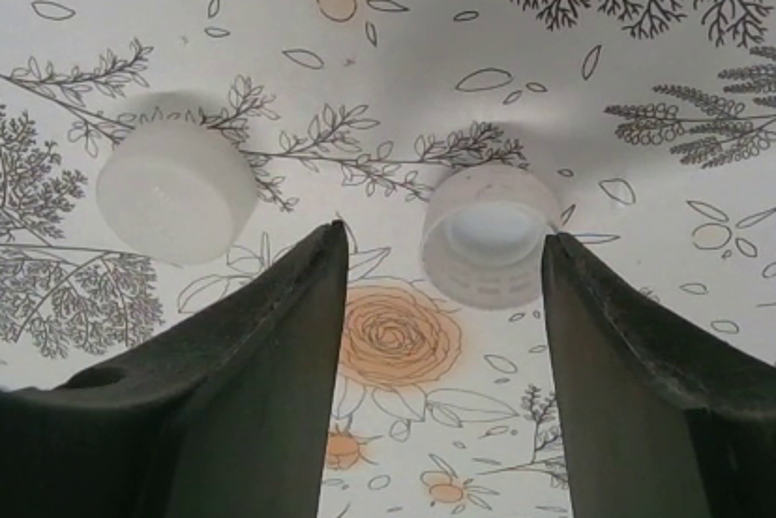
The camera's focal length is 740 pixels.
Input: How far does the camera sit from the small white ridged cap @ (492, 233)?
a) 272 millimetres
b) 161 millimetres
Output: b
Input: What's the actual width across the smooth-topped white cap @ (177, 190)?
Output: 32 millimetres.
